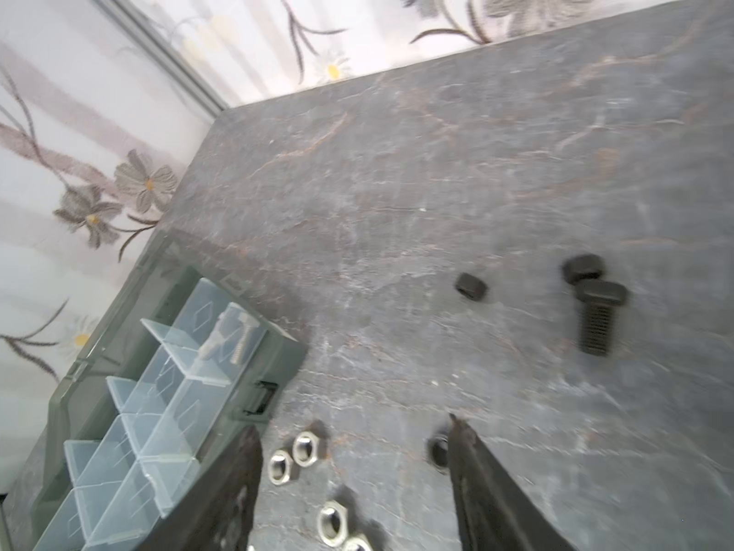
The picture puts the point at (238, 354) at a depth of 30.9 centimeters.
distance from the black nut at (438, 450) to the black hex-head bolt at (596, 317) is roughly 12.6 centimeters
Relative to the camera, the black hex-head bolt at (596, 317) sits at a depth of 19.1 centimeters.
